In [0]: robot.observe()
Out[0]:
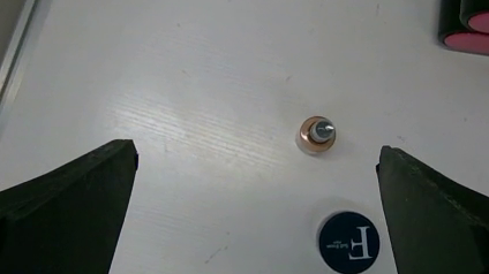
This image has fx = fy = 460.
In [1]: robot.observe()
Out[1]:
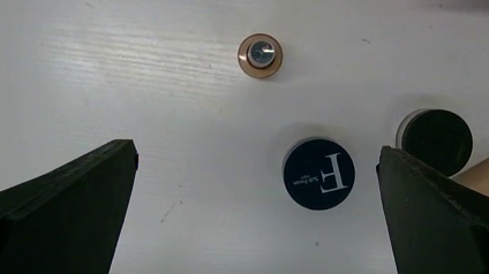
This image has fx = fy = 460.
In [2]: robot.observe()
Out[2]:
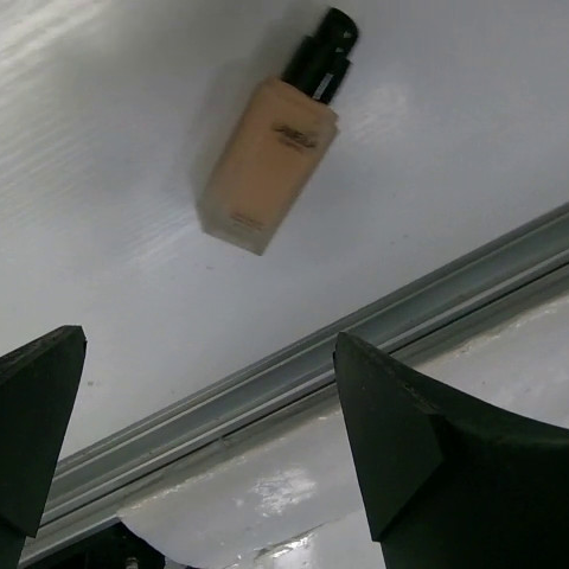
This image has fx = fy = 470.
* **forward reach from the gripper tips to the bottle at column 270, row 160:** 8 cm
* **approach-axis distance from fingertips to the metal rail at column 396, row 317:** 9 cm
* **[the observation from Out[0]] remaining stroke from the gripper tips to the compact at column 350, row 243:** 10 cm
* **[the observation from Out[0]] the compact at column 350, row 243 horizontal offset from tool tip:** right: 8 cm
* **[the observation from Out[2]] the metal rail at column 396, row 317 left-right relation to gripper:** right
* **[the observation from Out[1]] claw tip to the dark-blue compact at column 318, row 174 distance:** 25 cm
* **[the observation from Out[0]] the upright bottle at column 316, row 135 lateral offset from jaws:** right: 5 cm
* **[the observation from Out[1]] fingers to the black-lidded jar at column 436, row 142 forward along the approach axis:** 15 cm
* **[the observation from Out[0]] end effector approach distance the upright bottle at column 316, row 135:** 16 cm
